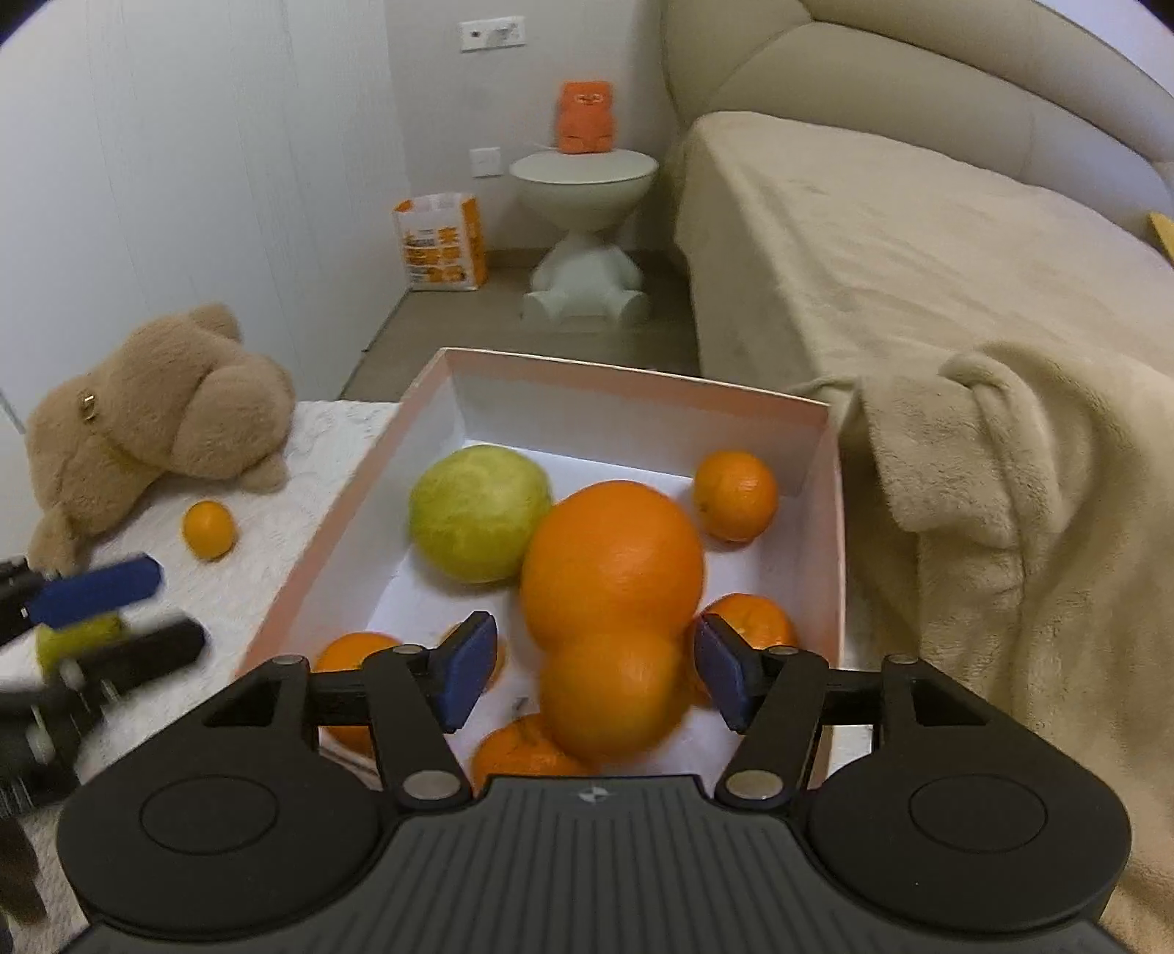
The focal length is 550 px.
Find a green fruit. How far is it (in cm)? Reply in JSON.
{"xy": [478, 505], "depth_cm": 21.6}
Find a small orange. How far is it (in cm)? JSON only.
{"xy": [735, 492], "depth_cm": 23.5}
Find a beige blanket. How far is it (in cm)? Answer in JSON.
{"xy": [1009, 485], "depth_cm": 14.5}
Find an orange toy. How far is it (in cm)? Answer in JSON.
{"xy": [585, 104], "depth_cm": 110.3}
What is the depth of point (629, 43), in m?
1.003
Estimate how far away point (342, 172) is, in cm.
100.1
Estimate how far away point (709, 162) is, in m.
0.797
